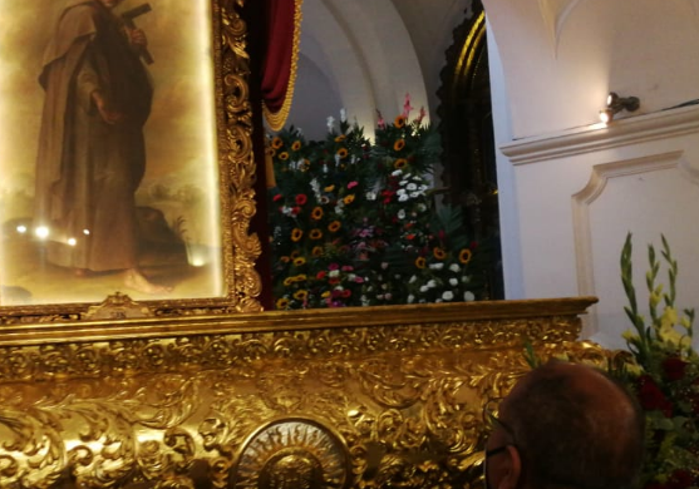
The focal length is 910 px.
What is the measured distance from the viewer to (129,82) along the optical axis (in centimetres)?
403

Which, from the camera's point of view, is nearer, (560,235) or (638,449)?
(638,449)

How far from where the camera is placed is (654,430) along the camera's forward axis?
2.06 metres

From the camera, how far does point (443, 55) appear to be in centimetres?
837

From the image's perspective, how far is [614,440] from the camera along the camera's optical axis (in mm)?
1275

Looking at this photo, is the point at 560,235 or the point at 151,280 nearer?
the point at 151,280

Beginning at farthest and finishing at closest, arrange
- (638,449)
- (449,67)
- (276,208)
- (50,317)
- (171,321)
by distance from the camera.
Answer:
(449,67)
(276,208)
(50,317)
(171,321)
(638,449)

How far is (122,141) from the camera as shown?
3.97 m

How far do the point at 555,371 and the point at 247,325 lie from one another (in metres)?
1.46

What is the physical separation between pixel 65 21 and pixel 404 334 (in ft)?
7.12

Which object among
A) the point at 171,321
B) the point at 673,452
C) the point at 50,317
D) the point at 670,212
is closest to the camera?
the point at 673,452

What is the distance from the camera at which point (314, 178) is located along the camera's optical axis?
19.8 ft

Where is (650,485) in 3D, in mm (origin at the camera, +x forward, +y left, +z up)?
(1980, -664, -533)

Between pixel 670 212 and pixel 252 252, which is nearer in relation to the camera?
pixel 252 252

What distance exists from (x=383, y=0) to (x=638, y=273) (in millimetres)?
4032

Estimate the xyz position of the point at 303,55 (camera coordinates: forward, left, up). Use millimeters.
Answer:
(8957, 454, 1846)

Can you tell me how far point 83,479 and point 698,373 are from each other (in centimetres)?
159

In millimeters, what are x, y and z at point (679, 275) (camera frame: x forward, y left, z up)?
(4864, -1775, -166)

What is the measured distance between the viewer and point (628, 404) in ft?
4.29

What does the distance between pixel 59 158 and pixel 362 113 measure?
185 inches

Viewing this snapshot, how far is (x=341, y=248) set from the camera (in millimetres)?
5702

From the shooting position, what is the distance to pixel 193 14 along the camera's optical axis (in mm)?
4197

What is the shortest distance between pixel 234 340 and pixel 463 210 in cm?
548
